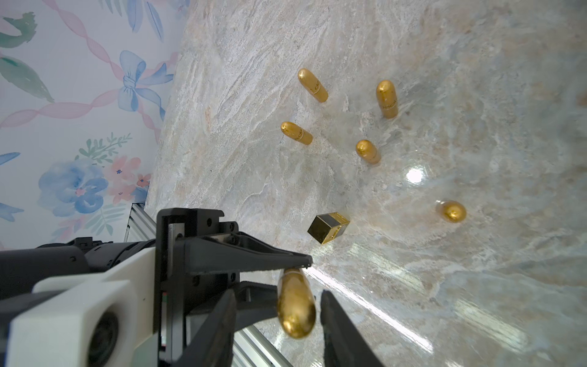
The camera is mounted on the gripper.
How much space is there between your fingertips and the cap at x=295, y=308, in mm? 7
